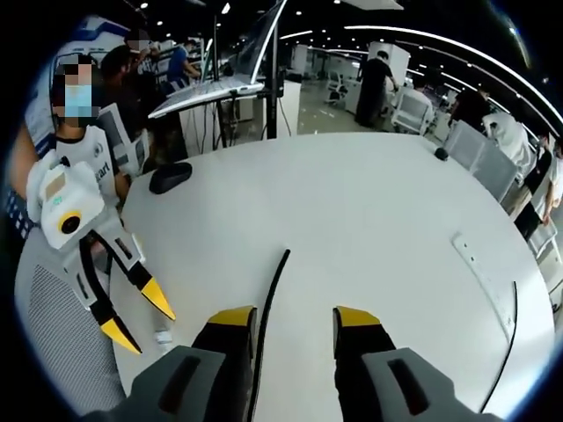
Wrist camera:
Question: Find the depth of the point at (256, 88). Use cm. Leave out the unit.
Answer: 33.4

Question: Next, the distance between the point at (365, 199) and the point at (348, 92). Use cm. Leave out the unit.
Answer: 410.7

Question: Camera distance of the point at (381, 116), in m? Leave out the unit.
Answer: 2.856

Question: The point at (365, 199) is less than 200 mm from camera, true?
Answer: no

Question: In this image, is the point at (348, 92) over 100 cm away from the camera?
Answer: yes

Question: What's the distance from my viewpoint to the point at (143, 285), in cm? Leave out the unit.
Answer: 13.5

